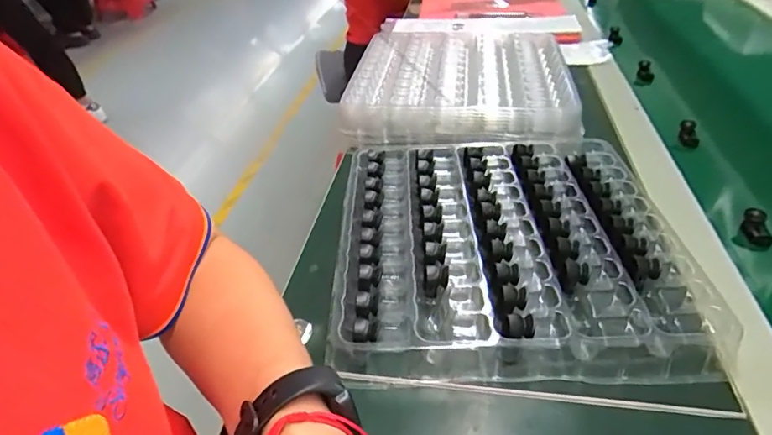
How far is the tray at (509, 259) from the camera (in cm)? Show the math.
Edges: (329, 323), (741, 328)
True span ≈ 32.7 cm
Span in the image = √((741 - 329)² + (328 - 323)²) = 412 px
Focal length ≈ 490 px
Distance from the camera = focal length · true span / span in the image = 490 · 32.7 / 412 = 38.9 cm
